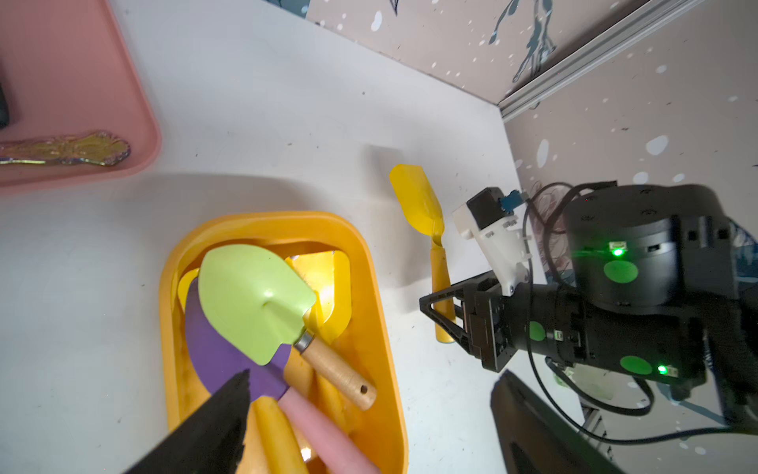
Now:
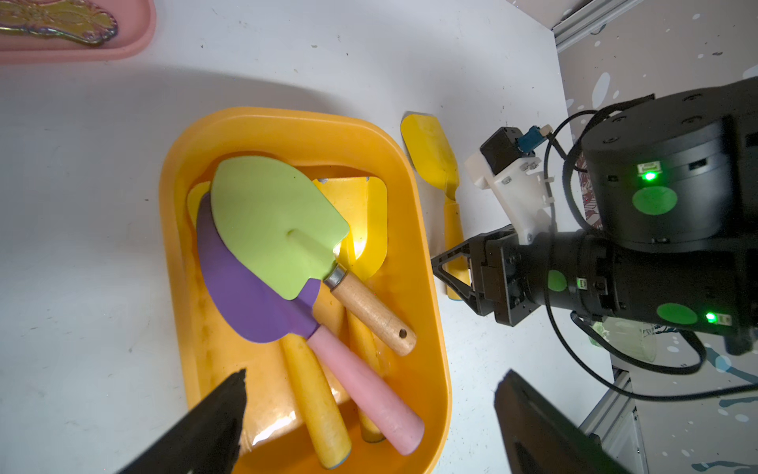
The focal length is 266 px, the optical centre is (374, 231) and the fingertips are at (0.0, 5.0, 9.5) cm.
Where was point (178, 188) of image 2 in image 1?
[173, 280]
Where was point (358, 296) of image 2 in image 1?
[324, 357]
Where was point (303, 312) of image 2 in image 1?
[274, 375]
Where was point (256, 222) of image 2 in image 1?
[236, 299]
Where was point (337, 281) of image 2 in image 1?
[305, 345]
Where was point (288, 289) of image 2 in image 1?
[261, 355]
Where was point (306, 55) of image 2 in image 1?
[283, 152]
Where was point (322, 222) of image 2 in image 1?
[292, 294]
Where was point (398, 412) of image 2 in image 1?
[358, 465]
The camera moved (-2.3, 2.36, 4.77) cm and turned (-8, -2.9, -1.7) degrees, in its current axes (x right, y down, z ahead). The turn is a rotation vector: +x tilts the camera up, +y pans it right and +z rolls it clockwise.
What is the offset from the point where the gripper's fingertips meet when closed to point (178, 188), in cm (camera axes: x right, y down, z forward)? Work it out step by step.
Match in image 1: (173, 280)
Lens distortion: small, but non-square pixels can throw off triangulation
Depth: about 13.8 cm
Right of the camera = (x - centre x) * depth / focal length = (178 - 374) * 13.8 / 266 = -10.2 cm
Down from the camera = (y - centre y) * depth / focal length = (188 - 231) * 13.8 / 266 = -2.2 cm
Offset = (right, down, depth) - fingertips = (-10.2, -2.2, 13.8) - (0.0, 5.0, 9.5) = (-10.2, -7.2, 4.3) cm
Would closing now pinch that exact spot? no
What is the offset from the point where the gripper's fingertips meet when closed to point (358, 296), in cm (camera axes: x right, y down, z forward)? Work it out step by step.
Match in image 1: (324, 357)
Lens distortion: small
With the camera's turn undone = (324, 357) rotated by (8, 2.9, 1.7) degrees = (337, 312)
Disparity in x = 337 - 358 = -21 px
Pixels from centre = 337 - 374 = -37 px
Depth = (focal length * move right - pixels from centre * move ahead) / disparity = (266 * (-2.3) - (-37) * 4.77) / (-21) = (-611.8 - (-176.49)) / (-21) = -435.31 / (-21) = 20.7 cm
Right of the camera: about -1.2 cm
Down from the camera: about 4.7 cm
Offset = (right, down, depth) - fingertips = (-1.2, 4.7, 20.7) - (0.0, 5.0, 9.5) = (-1.2, -0.3, 11.2) cm
Would closing now pinch that exact spot? no
